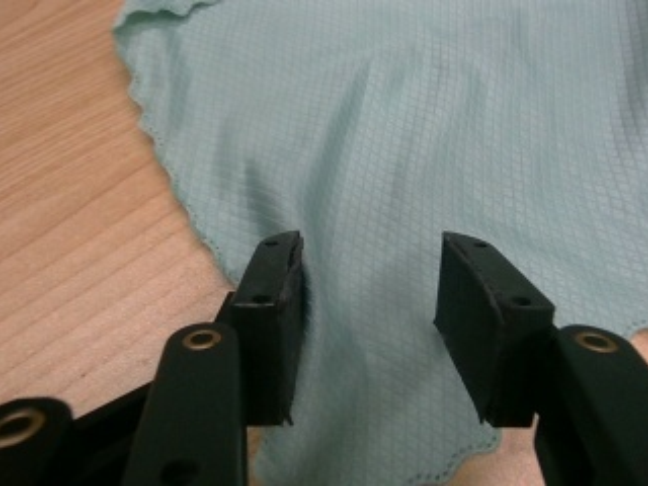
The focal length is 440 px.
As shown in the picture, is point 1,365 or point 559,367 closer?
point 559,367

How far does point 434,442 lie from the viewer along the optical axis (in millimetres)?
103

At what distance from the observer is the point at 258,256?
0.09 meters

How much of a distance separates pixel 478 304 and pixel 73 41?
167mm

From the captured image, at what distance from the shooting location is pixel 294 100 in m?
0.15

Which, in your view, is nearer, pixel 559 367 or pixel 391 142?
pixel 559 367

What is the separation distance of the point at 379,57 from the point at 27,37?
0.13 metres

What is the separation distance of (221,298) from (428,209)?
6.4 cm

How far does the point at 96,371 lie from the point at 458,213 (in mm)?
107

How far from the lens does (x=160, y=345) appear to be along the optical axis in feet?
0.37

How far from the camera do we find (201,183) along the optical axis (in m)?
0.13

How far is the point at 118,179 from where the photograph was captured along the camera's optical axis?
0.443ft

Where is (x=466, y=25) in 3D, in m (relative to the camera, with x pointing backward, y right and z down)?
(-0.160, 0.052, -0.080)

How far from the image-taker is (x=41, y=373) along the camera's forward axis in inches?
4.38

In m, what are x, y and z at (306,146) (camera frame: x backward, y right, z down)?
(-0.139, -0.005, -0.030)

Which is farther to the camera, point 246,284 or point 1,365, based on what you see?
point 1,365

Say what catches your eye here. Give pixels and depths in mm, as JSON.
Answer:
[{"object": "cloth", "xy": [466, 152], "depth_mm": 137}]

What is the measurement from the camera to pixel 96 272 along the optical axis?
0.402 ft
